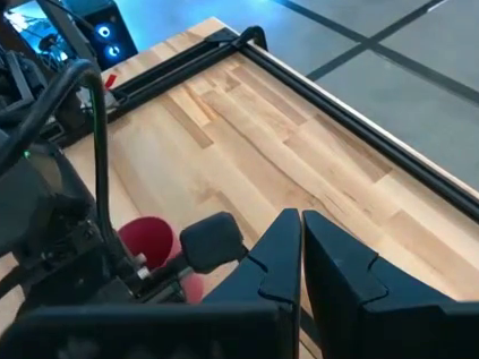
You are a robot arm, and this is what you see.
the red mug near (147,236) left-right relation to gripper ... Left
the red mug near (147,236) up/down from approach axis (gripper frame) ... Down 173 millimeters
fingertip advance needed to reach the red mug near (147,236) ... 272 millimeters
